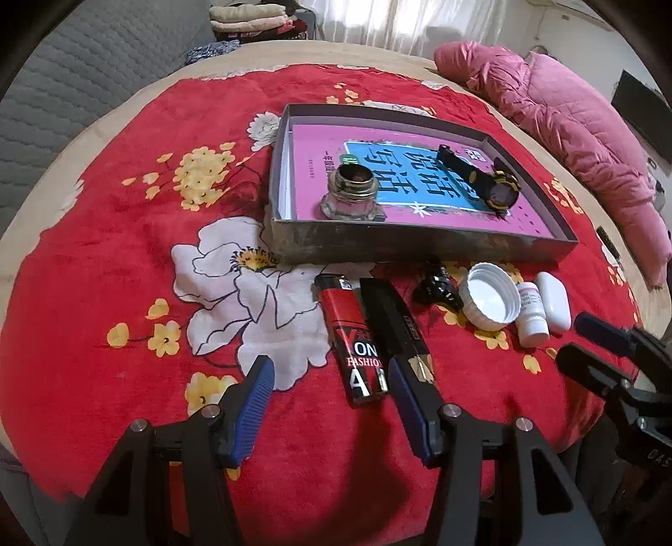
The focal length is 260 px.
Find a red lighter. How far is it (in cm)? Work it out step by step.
Location: (355, 340)
Edge pixels: (332, 342), (369, 330)
Apparent size = sqrt((369 - 332)^2 + (342 - 330)^2) = 39 px
Real size ≈ 2.2 cm
Depth = focal length * real size / apparent size = 260 * 2.2 / 39 = 14.7 cm
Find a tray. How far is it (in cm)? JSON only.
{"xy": [420, 248], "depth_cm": 16.6}
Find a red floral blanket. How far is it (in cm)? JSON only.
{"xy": [126, 261], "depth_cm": 14.3}
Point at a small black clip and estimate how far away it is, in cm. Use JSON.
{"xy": [435, 286], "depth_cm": 15.9}
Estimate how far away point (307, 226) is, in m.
0.14
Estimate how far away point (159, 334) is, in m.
0.13
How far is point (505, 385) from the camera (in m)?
0.13
